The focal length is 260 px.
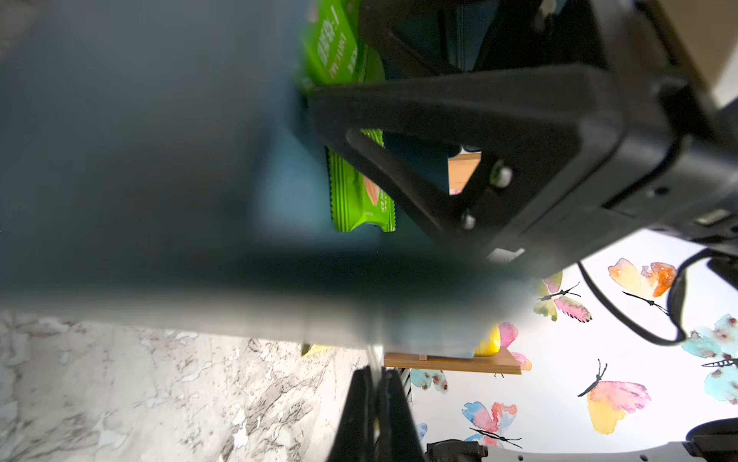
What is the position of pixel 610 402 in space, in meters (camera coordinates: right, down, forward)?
(0.487, 0.322, 0.506)

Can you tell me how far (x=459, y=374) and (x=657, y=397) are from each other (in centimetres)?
36.4

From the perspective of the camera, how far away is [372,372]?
0.09 metres

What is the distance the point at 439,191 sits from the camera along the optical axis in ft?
0.28

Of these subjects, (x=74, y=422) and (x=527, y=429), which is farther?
(x=527, y=429)

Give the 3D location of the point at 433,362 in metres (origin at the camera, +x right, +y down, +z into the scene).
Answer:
(0.109, 0.207, 0.431)

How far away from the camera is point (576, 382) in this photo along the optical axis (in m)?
0.53

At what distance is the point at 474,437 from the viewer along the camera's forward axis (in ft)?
1.88

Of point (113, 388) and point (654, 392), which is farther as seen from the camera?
point (654, 392)

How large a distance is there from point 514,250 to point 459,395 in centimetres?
65.2

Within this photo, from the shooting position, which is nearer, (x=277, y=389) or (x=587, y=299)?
(x=277, y=389)

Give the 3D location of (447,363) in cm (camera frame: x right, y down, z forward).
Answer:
(13.0, 20.4, 42.1)

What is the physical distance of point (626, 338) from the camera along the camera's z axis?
51.3 cm

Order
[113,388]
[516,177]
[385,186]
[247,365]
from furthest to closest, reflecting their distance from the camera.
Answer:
1. [247,365]
2. [113,388]
3. [385,186]
4. [516,177]

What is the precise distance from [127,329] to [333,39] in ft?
0.46

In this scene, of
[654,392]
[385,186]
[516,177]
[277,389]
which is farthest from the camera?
[654,392]

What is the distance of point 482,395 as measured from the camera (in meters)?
0.58

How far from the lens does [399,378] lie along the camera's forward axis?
0.09 metres

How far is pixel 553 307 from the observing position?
0.56m

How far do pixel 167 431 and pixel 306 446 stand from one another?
137 millimetres

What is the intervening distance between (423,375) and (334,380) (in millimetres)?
423

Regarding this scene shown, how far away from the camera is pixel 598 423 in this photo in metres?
0.51

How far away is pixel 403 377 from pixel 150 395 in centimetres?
54.8
